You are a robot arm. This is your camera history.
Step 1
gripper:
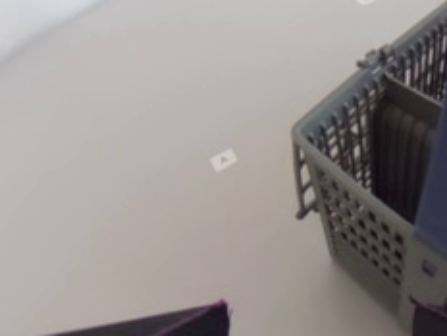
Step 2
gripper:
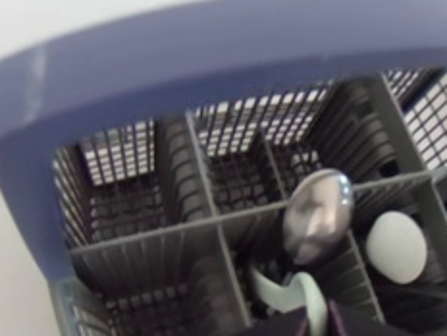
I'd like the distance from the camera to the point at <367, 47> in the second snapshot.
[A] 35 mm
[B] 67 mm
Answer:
B
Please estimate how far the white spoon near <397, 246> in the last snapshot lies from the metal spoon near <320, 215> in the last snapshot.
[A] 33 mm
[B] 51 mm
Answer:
A
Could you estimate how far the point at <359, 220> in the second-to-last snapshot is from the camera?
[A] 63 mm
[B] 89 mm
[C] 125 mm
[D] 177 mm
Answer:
D
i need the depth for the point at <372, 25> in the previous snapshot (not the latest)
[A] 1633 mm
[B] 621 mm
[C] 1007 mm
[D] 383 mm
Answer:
D
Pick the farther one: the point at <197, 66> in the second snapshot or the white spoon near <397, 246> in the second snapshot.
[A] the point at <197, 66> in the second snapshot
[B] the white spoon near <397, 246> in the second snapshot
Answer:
B
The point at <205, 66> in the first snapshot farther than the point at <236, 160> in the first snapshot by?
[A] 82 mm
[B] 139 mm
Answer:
A
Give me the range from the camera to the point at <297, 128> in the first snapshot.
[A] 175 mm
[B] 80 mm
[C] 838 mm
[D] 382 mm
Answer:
A
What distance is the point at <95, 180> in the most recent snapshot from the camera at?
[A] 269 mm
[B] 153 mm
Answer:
A
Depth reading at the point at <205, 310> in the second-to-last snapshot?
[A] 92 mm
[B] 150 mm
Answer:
A
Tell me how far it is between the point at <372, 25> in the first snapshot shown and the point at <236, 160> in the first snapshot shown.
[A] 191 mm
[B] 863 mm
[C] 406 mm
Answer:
A
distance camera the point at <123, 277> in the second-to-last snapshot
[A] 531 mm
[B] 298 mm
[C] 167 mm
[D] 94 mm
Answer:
B
